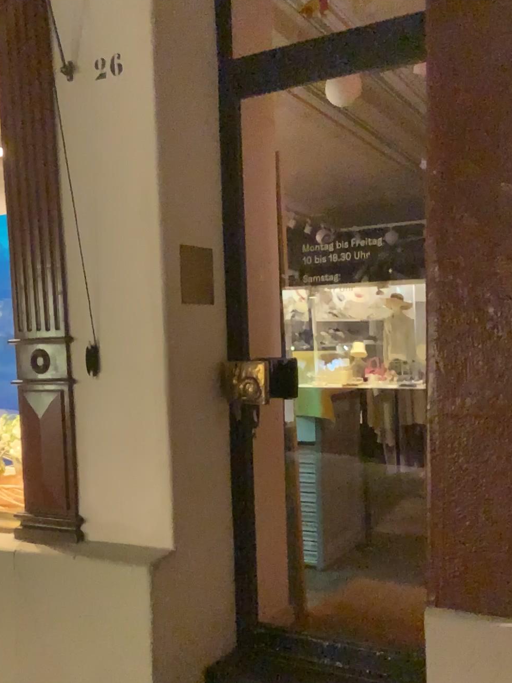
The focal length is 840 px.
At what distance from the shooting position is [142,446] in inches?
113

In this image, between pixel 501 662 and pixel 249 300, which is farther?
pixel 249 300

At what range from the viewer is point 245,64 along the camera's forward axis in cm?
304

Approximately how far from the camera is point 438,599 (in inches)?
85.8

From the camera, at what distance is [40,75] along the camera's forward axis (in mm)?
3026

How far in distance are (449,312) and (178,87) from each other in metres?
1.31

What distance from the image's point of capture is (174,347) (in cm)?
286

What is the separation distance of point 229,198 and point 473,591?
5.39 feet

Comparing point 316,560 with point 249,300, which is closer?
point 249,300

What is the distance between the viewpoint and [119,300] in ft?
9.46

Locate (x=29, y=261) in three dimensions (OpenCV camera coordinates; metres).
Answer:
(-0.84, -0.30, 3.11)

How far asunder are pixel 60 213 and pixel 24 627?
1.49 m

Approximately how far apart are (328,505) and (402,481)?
1.67ft

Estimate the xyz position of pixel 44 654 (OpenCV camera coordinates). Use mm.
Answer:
(-748, 1109, 2923)

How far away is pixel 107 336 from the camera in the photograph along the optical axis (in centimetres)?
291

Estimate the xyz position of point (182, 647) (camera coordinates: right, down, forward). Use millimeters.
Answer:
(-253, 1051, 2857)

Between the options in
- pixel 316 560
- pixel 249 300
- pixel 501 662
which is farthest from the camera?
pixel 316 560

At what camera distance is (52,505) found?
10.0 ft

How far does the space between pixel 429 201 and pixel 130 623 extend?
1.63 metres

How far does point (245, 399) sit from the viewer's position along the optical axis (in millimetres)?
3067

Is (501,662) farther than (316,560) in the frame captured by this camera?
No

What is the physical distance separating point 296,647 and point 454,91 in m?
1.97

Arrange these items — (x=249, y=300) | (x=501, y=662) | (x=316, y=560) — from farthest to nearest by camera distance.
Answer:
(x=316, y=560) > (x=249, y=300) > (x=501, y=662)
